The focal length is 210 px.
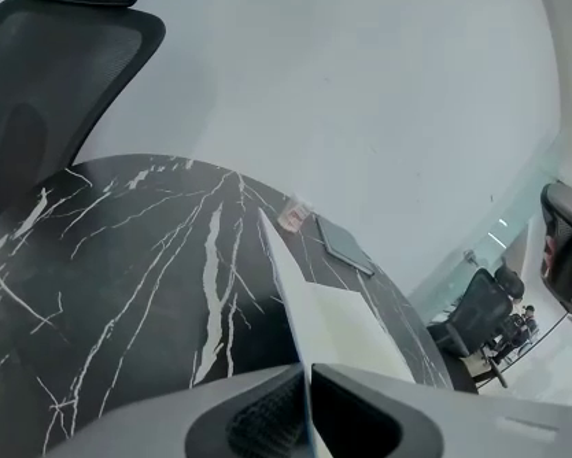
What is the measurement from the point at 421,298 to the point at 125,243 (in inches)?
75.60

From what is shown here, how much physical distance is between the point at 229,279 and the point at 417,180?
3.046ft

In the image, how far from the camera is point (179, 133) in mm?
548

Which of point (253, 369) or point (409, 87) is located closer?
point (253, 369)

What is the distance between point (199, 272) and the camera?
0.22 m

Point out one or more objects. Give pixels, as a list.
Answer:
- table (107,288)

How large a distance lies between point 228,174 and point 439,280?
5.623ft

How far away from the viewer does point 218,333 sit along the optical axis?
0.17 metres

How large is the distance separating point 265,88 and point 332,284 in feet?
1.80

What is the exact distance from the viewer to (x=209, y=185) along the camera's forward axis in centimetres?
43.2

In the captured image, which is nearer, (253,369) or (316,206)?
(253,369)

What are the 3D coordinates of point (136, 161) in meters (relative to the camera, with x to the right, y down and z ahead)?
(-0.286, -0.138, 0.356)

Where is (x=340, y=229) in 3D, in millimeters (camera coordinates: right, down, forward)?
(185, 0, 683)

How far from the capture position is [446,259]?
125.3 centimetres

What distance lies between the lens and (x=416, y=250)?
1.09 m

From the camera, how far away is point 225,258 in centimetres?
26.8

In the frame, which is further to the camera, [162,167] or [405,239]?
[405,239]

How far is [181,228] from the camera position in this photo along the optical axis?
270 mm
